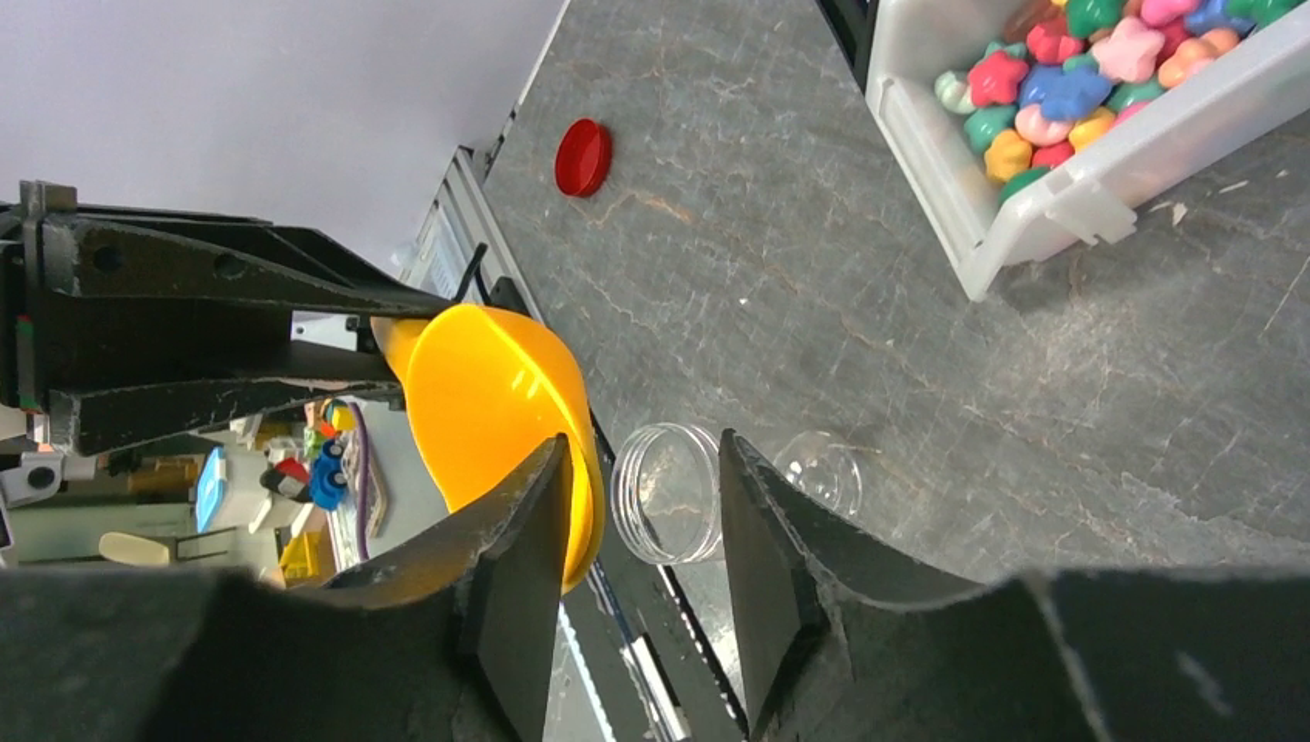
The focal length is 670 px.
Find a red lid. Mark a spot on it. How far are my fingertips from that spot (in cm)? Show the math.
Where the fingertips would meet: at (644, 448), depth ≈ 15.0 cm
Red lid: at (584, 153), depth ≈ 56.0 cm
Forward = object depth - fingertip depth = 56.0 - 15.0 = 41.0 cm
Right of the fingertips ≈ -5.5 cm
Down from the fingertips ≈ -20.1 cm
Total distance = sqrt(forward^2 + right^2 + down^2) = sqrt(41.0^2 + (-5.5)^2 + (-20.1)^2) = 46.0 cm
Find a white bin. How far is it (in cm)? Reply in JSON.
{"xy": [1248, 91], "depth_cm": 19.8}
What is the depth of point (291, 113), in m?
0.655
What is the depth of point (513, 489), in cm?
10.7
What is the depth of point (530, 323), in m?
0.195
